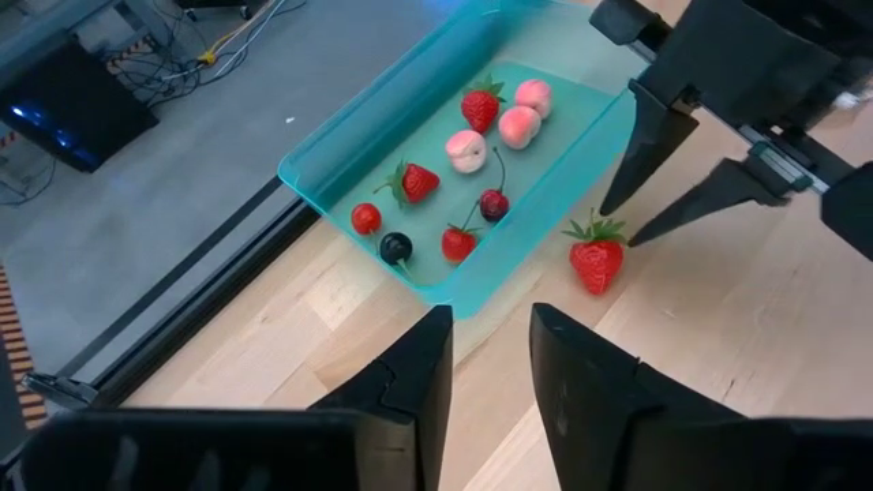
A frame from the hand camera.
If the left and right halves of the photo were swapped, would the strawberry near (595, 253) end up in the left half?

yes

On which side should I place a label so it sits over the strawberry near (595, 253), right or left?

right

